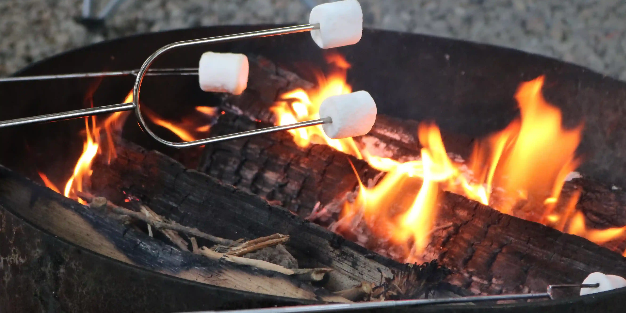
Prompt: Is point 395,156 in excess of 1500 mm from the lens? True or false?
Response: False

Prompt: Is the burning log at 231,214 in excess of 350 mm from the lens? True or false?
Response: True

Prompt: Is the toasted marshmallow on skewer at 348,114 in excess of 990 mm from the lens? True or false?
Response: False

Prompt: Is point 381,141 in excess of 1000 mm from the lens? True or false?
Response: False

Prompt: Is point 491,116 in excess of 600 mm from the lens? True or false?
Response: True

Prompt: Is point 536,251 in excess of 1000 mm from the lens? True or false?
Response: False

